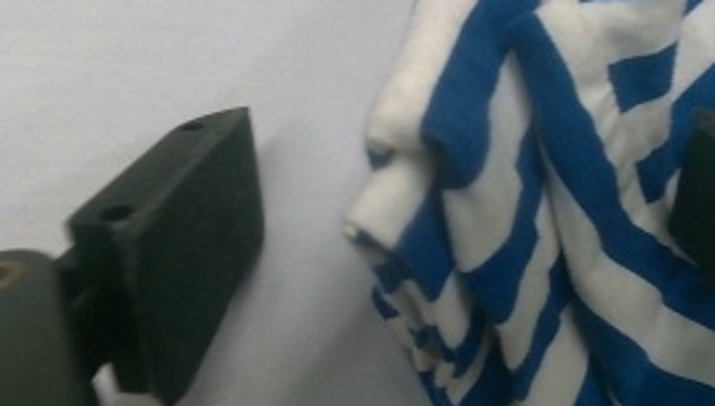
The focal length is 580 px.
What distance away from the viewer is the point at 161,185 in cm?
7.2

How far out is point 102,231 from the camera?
65 millimetres

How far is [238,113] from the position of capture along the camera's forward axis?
0.090 meters

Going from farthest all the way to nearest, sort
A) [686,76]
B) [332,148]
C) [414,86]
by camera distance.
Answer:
[332,148] > [686,76] > [414,86]

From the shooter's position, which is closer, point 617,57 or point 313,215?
point 617,57

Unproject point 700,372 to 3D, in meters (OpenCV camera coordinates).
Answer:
(0.052, 0.026, 0.082)

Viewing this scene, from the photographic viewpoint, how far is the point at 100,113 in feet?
0.356

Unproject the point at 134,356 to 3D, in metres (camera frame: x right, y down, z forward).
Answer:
(-0.025, 0.017, 0.069)

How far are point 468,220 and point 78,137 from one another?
75 mm

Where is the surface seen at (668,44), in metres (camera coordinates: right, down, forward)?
(0.044, -0.022, 0.077)

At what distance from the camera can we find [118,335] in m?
0.068

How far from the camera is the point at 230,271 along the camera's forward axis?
8.5 cm

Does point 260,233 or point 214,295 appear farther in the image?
point 260,233

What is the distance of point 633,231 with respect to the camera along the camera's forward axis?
81mm

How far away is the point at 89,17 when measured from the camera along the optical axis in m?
0.113

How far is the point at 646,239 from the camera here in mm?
82

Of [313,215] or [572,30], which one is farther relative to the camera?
[313,215]

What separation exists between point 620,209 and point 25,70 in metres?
0.104

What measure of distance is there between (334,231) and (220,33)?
0.044 metres

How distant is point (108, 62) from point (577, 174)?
3.37 inches

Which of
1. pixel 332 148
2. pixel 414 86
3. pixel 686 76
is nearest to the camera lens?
pixel 414 86

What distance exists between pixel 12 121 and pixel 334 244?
5.9 centimetres

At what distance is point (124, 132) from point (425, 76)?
0.065 meters
